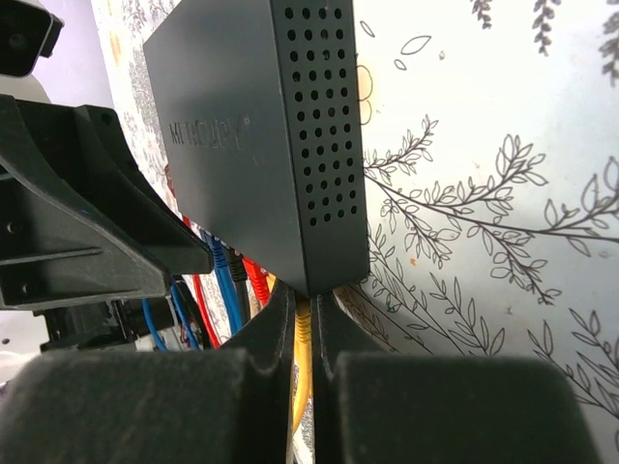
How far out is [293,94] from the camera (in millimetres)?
100

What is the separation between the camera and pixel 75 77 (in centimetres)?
57.3

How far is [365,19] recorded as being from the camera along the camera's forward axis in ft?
0.330

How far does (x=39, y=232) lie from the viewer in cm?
17.8

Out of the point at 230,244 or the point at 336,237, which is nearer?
the point at 336,237

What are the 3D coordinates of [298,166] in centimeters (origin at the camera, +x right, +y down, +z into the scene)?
(-0.3, -1.9, 10.6)

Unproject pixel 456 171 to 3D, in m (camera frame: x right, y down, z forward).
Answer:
(0.034, -0.015, 0.089)

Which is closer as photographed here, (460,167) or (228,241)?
(460,167)

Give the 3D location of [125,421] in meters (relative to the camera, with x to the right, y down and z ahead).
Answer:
(-0.015, 0.015, 0.030)

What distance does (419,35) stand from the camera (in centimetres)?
8.8

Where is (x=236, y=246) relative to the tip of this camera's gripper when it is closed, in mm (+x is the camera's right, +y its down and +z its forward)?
(-30, -14, 16)

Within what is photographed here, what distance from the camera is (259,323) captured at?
0.315 ft

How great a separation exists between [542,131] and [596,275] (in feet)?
0.093

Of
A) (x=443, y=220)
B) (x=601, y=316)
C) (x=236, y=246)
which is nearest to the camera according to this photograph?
(x=601, y=316)

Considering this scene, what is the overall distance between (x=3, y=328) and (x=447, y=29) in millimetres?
488

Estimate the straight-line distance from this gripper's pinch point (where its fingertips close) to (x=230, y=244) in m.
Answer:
0.043

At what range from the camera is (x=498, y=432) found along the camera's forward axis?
0.097 ft

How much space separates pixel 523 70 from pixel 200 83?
116mm

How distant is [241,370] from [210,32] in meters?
0.123

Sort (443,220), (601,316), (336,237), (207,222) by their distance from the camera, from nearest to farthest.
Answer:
(601,316)
(443,220)
(336,237)
(207,222)

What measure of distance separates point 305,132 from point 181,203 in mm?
151

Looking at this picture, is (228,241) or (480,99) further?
(228,241)

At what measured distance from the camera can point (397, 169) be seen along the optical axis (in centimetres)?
10.5

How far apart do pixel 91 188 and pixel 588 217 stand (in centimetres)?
22.9

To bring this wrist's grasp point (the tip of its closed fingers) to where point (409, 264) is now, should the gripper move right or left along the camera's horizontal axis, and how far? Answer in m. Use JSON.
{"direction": "right", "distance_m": 0.031}

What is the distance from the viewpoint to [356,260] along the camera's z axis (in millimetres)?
124

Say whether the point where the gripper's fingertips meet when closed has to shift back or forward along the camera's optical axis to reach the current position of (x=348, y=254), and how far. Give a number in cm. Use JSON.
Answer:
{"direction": "back", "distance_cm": 2.7}
